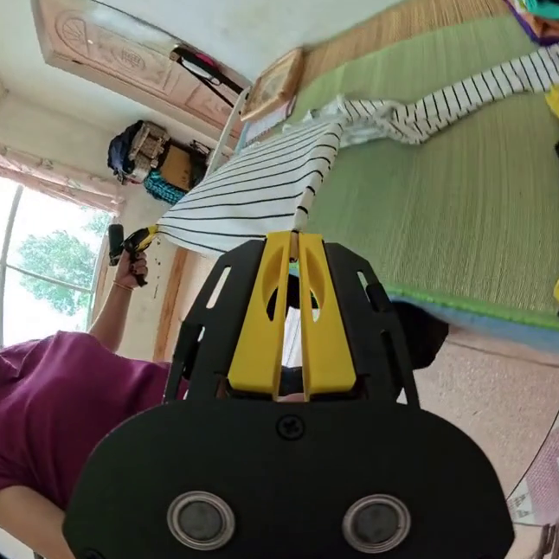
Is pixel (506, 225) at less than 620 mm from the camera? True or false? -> true
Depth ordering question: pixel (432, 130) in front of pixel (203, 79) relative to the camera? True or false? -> true
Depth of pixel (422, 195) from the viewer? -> approx. 434 mm
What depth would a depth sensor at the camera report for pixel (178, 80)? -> approx. 1458 mm
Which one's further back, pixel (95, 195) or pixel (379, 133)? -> pixel (95, 195)
